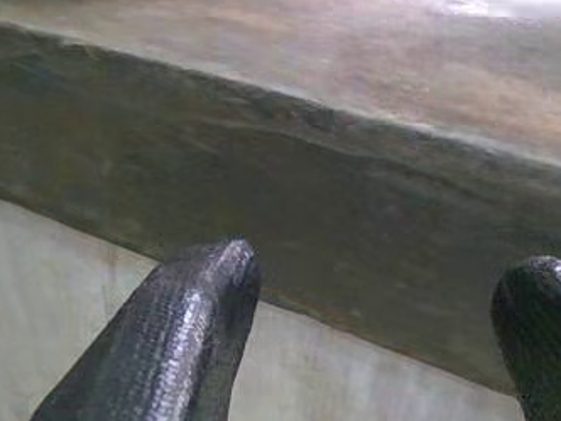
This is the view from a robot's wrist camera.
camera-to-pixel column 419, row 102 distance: 7.4 inches
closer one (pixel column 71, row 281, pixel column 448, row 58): pixel column 448, row 58
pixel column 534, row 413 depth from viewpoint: 3.4 inches
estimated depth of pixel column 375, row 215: 7.5 inches
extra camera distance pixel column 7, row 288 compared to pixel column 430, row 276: 6.8 inches
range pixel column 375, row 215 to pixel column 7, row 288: 9.6 inches
